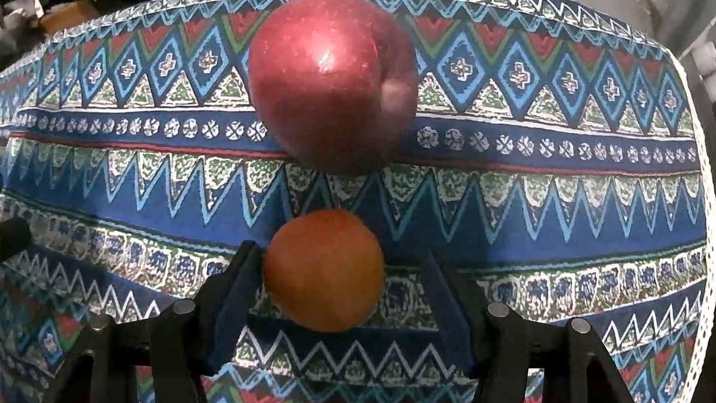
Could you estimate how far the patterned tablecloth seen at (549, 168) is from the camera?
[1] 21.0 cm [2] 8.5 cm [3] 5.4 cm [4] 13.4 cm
4
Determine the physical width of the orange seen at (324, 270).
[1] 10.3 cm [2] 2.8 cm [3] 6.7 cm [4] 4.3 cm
4
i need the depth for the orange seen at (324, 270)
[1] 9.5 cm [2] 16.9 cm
1
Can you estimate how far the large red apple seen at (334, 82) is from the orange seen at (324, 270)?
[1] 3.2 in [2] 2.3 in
2
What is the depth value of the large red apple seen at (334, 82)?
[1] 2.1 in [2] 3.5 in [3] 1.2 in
2
